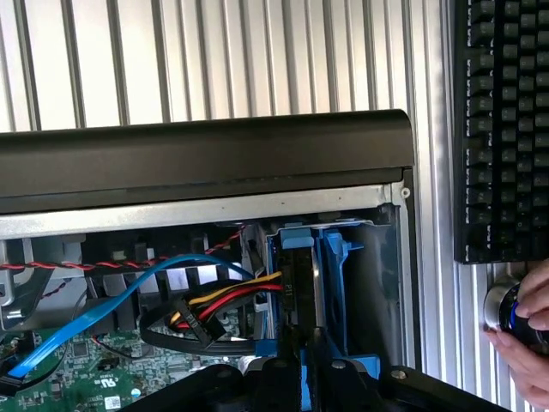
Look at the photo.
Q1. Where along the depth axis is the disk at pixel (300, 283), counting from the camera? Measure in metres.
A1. 0.181

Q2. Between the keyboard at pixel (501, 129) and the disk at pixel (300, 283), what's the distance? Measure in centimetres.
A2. 26.9

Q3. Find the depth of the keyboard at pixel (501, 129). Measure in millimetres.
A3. 316

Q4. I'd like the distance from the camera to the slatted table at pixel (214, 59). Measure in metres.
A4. 0.320

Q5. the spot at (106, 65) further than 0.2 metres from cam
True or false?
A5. True.

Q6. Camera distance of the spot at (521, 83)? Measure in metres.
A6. 0.314

